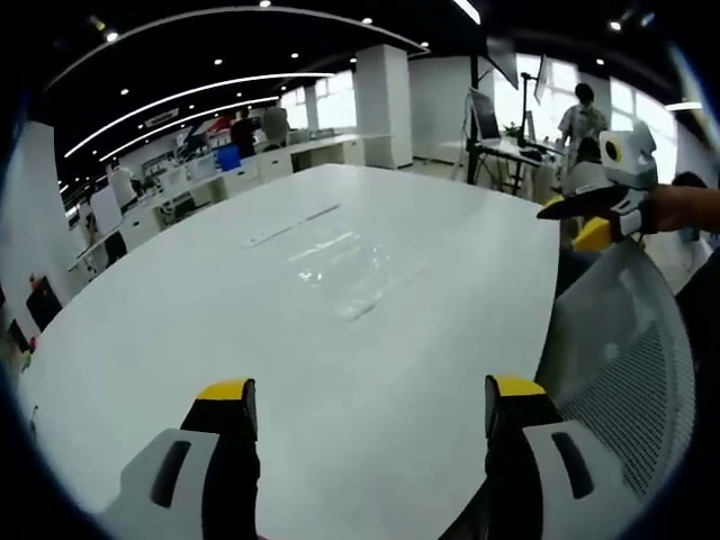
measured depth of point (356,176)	97 centimeters
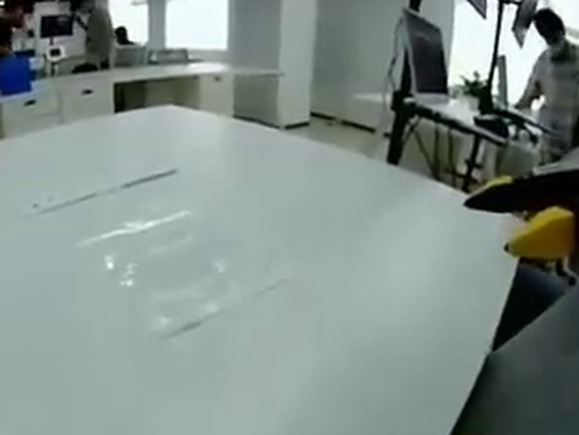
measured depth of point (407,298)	42 centimeters
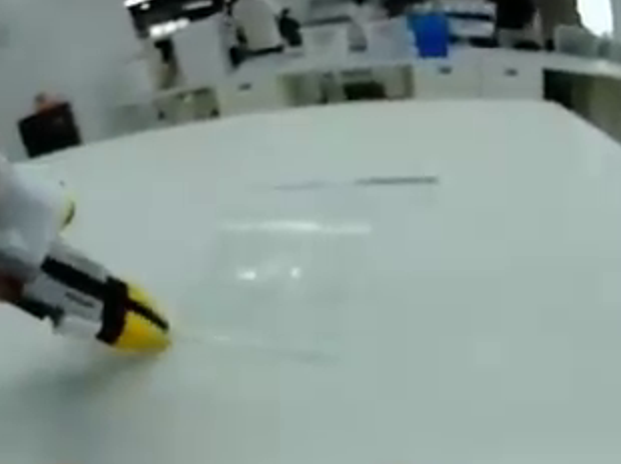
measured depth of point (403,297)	37 centimeters
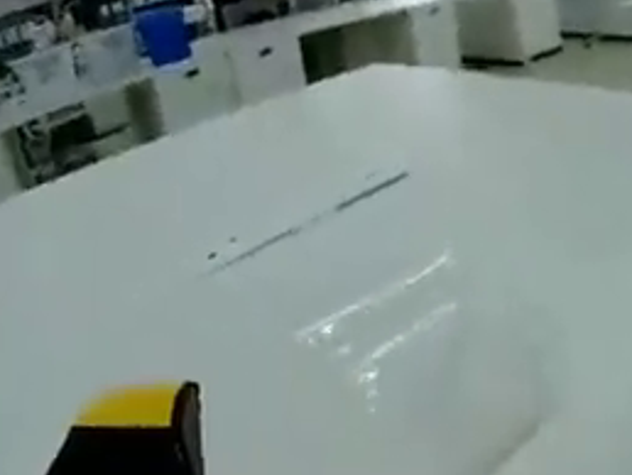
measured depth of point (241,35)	282 centimeters
